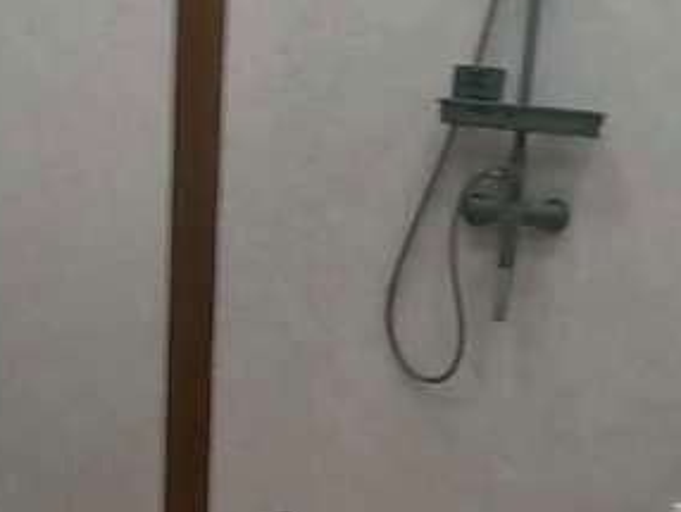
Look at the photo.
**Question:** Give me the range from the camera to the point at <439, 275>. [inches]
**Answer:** It's about 68.8 in away.

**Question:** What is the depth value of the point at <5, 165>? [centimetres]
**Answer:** Maybe 194.3 cm.

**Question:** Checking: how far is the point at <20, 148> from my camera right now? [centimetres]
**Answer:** Close to 193.1 cm.

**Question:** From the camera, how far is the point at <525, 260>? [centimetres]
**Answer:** Somewhere near 170.5 cm.

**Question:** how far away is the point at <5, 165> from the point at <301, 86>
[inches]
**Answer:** It's about 24.3 in.

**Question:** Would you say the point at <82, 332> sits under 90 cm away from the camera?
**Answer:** No

